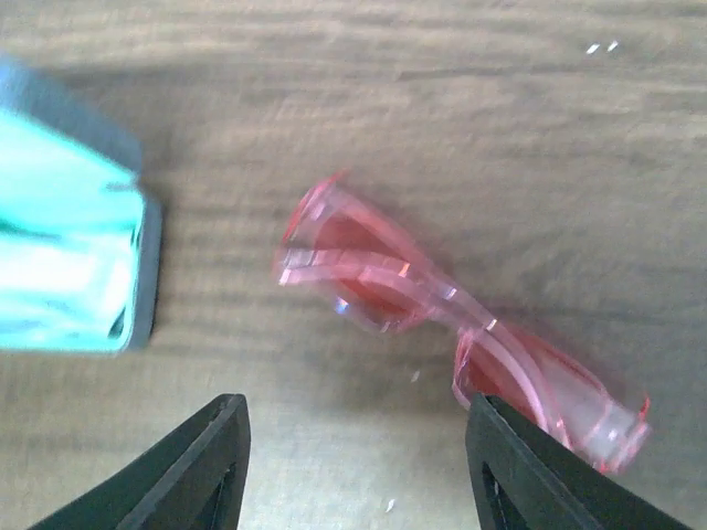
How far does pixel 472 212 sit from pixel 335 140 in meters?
0.07

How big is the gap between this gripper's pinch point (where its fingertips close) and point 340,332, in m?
0.08

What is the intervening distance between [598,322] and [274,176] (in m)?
0.14

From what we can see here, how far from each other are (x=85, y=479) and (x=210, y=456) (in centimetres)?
13.9

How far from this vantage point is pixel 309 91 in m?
0.19

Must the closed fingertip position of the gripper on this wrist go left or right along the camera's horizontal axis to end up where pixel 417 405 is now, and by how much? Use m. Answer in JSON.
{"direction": "right", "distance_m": 0.024}

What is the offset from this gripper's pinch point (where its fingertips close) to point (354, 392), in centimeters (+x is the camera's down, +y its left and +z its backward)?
(1.6, 0.1, -7.5)

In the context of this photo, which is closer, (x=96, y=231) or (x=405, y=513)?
(x=405, y=513)

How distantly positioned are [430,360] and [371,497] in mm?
56

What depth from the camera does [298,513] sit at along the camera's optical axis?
164 millimetres

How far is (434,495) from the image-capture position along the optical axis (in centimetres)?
16.1

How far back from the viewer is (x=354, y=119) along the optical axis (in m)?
0.19

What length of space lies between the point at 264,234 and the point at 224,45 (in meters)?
0.10

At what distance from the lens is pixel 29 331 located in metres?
0.17

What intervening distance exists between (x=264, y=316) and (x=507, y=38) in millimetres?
161

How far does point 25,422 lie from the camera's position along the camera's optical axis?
18.1cm

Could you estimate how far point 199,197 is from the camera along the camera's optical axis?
0.19m

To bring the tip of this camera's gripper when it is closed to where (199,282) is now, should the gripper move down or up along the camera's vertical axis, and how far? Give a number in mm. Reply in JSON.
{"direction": "up", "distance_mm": 27}

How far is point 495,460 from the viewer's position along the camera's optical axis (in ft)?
0.28

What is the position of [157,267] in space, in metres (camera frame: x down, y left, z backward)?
(0.001, 0.083, -0.184)

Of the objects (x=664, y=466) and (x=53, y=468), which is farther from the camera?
(x=53, y=468)

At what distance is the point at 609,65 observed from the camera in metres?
0.18

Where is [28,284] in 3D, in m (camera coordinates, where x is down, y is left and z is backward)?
(0.008, 0.138, -0.182)

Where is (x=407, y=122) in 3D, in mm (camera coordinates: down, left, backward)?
(-62, -24, -186)
